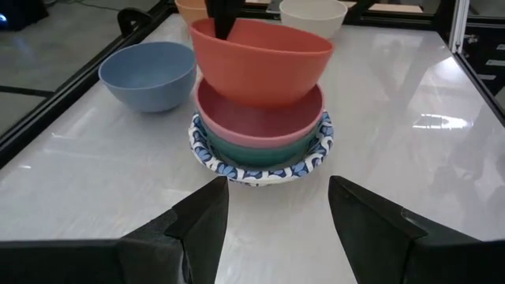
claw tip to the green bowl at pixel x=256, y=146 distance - 15.2 cm
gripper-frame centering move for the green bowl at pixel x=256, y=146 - 0.9 cm to the left and 3.6 cm down
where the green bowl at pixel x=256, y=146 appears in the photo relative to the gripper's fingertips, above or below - above
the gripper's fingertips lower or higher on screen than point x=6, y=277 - higher
